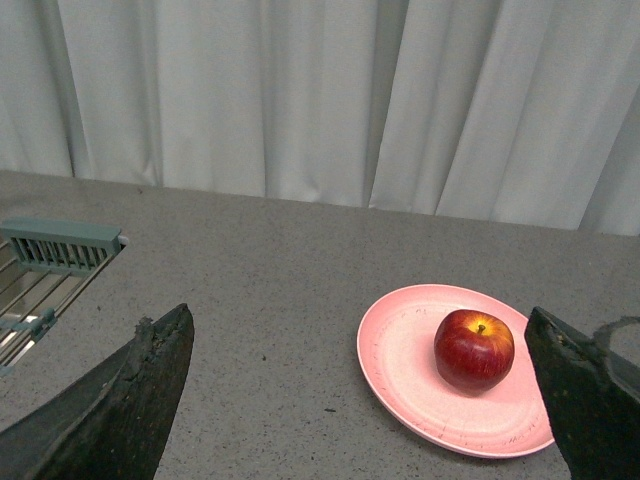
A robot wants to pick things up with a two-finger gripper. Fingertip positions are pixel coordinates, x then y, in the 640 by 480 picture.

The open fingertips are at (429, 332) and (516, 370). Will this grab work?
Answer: Yes

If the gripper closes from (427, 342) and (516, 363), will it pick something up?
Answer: Yes

